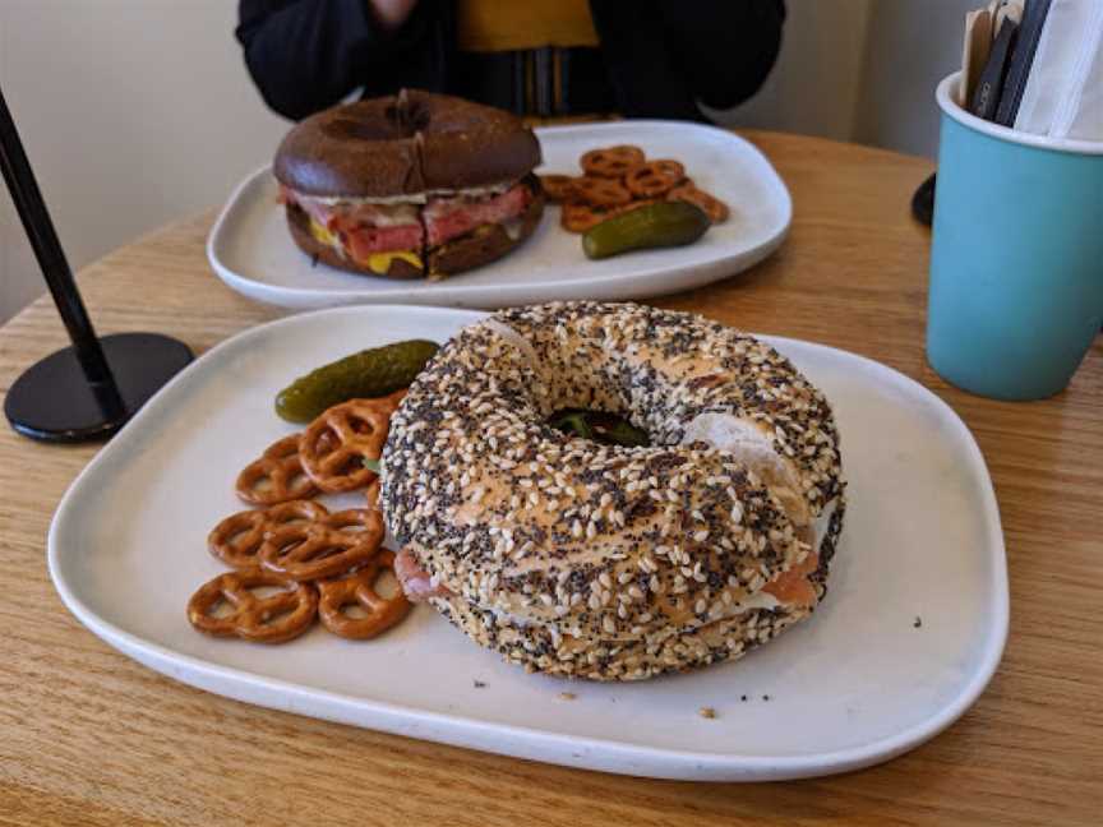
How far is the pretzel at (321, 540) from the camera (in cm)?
24.7
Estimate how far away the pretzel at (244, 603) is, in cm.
23.2
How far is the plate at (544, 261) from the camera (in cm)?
38.9
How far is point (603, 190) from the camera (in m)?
0.415
